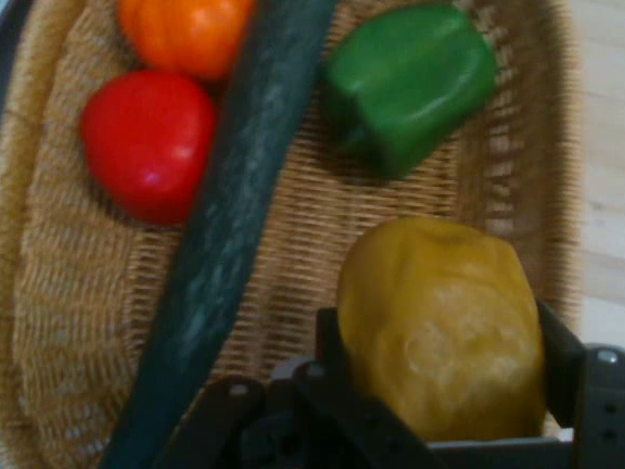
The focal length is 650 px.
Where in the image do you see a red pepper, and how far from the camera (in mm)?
(148,140), 280 mm

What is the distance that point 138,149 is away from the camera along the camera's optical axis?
280 mm

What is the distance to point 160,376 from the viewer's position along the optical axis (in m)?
0.237

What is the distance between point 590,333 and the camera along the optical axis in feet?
1.092

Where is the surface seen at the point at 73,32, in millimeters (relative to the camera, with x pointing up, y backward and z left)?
(96, -312, 113)

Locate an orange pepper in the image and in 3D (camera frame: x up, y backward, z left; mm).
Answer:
(187,17), at (93, -282, 54)

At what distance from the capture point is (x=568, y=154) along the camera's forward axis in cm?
27.1

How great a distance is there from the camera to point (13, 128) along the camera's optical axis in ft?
0.944

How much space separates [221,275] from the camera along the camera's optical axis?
0.242 metres

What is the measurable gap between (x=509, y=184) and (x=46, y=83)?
219 mm

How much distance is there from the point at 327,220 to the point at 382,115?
7.0cm

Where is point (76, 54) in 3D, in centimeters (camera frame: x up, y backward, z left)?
(8.6, -31.5, 11.2)

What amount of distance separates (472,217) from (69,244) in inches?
7.73

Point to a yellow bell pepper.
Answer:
[443, 327]

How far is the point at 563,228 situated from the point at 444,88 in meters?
0.080

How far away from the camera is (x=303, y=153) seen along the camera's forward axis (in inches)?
13.58

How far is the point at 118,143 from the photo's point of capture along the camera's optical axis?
11.10 inches
